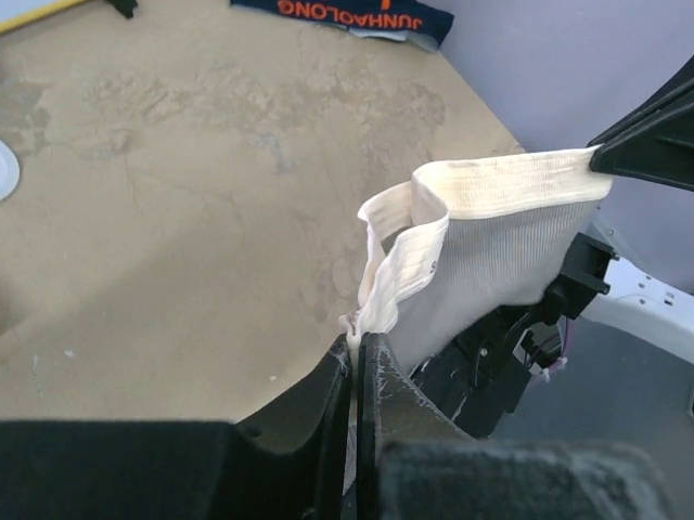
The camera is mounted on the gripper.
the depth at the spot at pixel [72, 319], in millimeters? 395 mm
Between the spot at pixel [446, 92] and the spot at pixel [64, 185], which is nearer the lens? the spot at pixel [64, 185]
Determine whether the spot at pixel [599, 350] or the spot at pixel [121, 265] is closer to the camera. the spot at pixel [121, 265]
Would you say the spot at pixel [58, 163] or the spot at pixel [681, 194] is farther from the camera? the spot at pixel [681, 194]
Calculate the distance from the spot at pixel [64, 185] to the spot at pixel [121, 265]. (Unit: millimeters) 85 mm
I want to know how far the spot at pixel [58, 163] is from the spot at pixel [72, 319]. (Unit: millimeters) 140 mm
